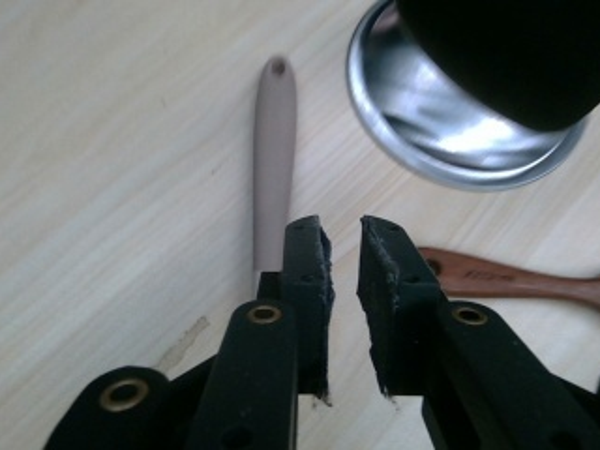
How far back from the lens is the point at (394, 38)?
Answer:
23.6 centimetres.
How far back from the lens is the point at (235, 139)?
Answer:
22.5 centimetres.
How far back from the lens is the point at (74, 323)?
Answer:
19.9 centimetres.
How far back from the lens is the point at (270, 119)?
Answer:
22.1 centimetres.
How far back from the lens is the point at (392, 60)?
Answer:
23.3 centimetres.
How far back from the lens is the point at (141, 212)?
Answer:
21.3 centimetres.
